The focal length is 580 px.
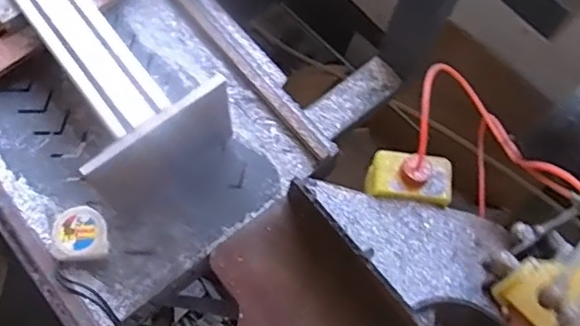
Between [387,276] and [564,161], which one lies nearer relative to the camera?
[564,161]

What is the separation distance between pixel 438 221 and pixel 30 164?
0.544 metres

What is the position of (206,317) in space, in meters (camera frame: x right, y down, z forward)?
(-0.184, 0.342, 1.264)

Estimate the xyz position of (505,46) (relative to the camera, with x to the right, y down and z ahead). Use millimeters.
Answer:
(391, -212, 1076)

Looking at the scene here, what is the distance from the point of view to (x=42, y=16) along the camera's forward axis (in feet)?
2.480

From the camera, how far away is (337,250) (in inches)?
27.36

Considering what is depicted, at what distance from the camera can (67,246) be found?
694 millimetres

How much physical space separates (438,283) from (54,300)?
46.8 cm

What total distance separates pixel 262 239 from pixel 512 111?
1.897 feet

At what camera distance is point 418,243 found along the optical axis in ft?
2.409

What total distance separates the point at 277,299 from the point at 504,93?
62.3cm

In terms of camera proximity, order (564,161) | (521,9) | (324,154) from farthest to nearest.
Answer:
(324,154), (564,161), (521,9)

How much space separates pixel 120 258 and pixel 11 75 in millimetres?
305

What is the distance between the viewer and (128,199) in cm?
75.8

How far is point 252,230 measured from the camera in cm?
73.7

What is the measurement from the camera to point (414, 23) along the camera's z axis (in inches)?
29.74

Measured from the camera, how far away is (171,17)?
0.852 meters

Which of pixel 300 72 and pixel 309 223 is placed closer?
pixel 309 223

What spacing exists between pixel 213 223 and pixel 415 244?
258 millimetres

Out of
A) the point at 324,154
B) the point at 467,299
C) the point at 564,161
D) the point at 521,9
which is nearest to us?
the point at 521,9

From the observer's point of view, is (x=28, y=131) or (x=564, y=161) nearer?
(x=564, y=161)

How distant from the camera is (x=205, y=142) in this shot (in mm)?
772

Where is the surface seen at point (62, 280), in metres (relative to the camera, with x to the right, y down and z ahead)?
(-0.280, 0.144, 0.698)
